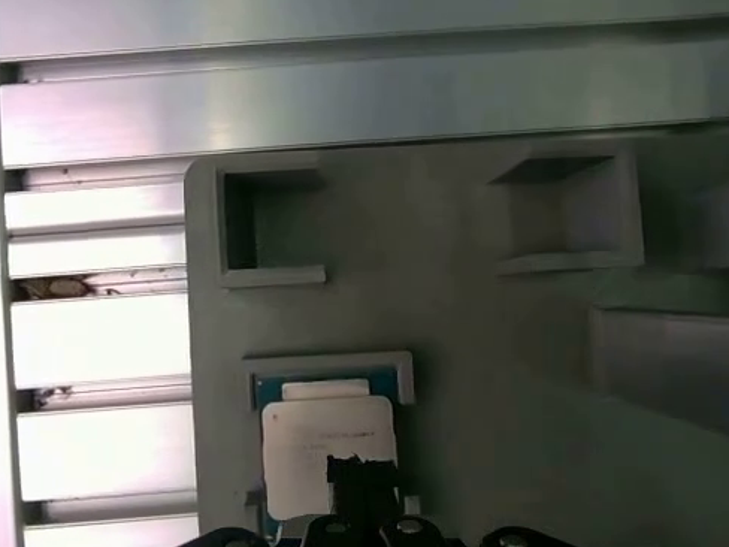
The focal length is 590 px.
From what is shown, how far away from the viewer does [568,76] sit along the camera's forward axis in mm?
222

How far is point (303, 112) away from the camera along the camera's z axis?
8.40 inches

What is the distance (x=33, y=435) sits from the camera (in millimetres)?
204

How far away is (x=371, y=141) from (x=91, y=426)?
144mm

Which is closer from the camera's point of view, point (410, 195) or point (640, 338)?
point (640, 338)

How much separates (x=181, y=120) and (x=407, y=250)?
94 millimetres

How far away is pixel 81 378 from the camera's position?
206 millimetres

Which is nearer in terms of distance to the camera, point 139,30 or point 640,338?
point 640,338

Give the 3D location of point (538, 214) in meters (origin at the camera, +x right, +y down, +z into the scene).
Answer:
(0.062, -0.021, 0.214)

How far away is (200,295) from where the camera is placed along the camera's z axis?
204 mm

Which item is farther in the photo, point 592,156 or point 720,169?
point 720,169

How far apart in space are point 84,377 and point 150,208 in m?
0.065

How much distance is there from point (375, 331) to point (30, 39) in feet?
0.540

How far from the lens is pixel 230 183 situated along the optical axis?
17.6 centimetres

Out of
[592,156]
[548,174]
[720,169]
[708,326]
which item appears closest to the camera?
[708,326]

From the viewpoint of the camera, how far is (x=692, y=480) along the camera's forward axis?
21.9cm

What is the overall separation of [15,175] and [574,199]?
200 millimetres

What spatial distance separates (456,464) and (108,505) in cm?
12.5

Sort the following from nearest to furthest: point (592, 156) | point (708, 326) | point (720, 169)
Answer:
point (708, 326), point (592, 156), point (720, 169)

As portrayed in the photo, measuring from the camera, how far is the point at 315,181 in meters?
0.191

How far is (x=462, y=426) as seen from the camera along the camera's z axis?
0.693 feet

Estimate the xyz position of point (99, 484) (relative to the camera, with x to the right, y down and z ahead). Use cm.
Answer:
(-9.5, 7.5, 20.6)

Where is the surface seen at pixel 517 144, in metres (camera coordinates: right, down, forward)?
(0.055, -0.047, 0.216)
